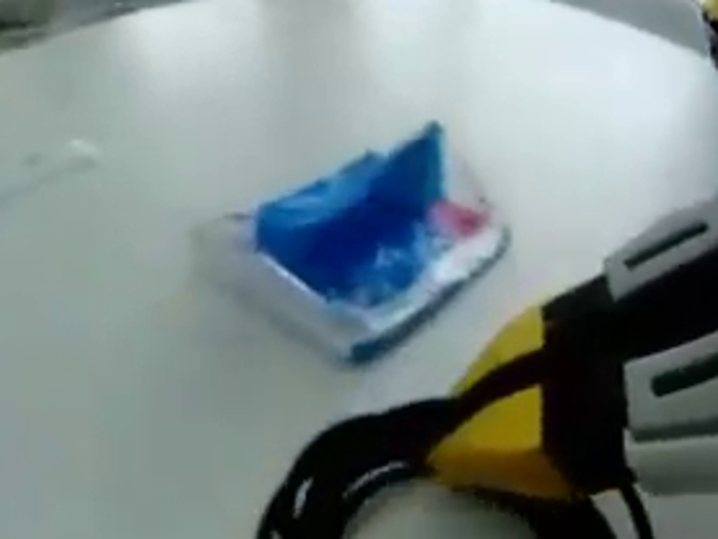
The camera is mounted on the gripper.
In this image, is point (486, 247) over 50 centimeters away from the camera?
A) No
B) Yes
A)
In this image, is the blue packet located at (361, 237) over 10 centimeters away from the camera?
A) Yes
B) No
A)
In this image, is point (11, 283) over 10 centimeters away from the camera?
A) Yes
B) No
A)
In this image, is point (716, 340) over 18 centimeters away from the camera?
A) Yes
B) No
B)
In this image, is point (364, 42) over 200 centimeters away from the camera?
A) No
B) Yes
A)
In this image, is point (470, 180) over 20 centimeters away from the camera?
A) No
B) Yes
B)
